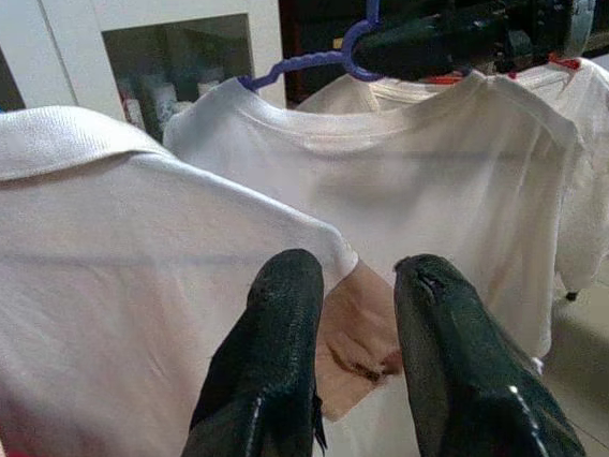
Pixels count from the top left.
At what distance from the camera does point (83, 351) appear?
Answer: Approx. 28 centimeters
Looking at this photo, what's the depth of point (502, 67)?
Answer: Approx. 26 centimeters
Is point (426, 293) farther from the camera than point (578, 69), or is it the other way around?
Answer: Point (578, 69)
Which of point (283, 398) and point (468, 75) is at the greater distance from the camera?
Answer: Point (468, 75)
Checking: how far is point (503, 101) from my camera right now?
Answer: Approx. 31 centimeters
